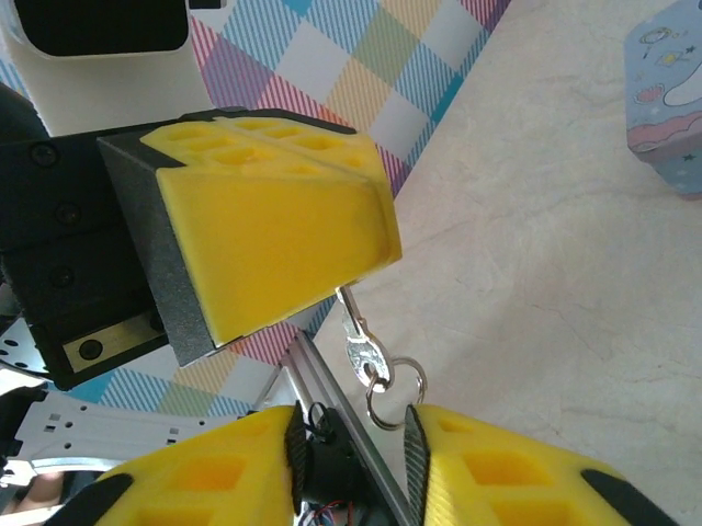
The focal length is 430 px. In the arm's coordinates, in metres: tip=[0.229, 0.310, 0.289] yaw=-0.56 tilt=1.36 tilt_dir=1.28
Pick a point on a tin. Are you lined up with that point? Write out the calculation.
Tin: at (669, 99)
Spot straight below the gripper: right of the picture
Gap right in the picture ≈ 0.107 m (measured parallel to the ground, though from here the point appears left of the landing spot)
Gap up in the picture ≈ 0.242 m
Picture right, in the arm's axes = (cos(yaw), sin(yaw)) = (cos(-0.56), sin(-0.56)) = (0.847, -0.531)
Picture up, in the arm's axes = (-sin(yaw), cos(yaw)) = (0.531, 0.847)
Move = gap right × picture right + gap up × picture up = 0.107 × (0.847, -0.531) + 0.242 × (0.531, 0.847) = (0.219, 0.148) m
Goal = tip + move = (0.229, 0.310) + (0.219, 0.148) = (0.448, 0.458) m
Distance to move = √(0.219² + 0.148²) = 0.264 m
Lined up (within 0.02 m)? 0.264 ≥ 0.02, so no
